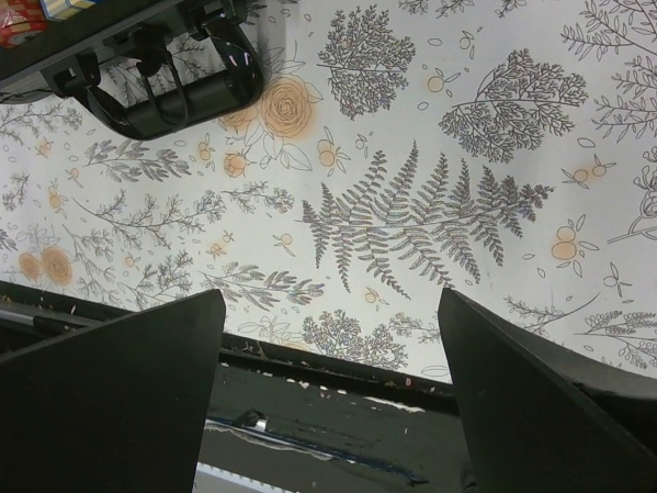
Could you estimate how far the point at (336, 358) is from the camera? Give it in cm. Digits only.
32.8
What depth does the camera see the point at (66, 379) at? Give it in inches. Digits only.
2.7
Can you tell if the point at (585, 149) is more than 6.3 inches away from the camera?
yes
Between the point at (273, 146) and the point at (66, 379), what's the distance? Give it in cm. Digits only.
24.6
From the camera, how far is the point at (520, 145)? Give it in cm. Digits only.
24.0
